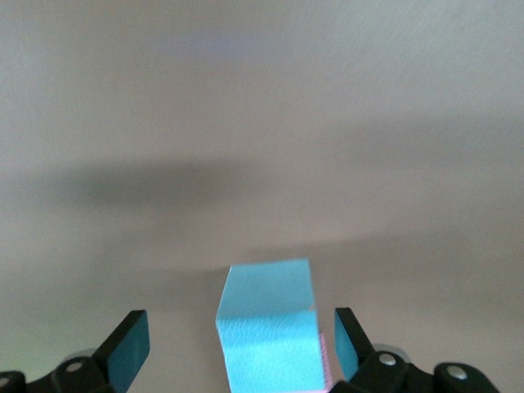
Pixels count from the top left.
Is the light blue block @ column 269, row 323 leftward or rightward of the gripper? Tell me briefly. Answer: Going by the photo, right.
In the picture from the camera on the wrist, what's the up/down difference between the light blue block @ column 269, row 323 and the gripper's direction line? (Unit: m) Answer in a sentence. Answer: It's 0.006 meters down.
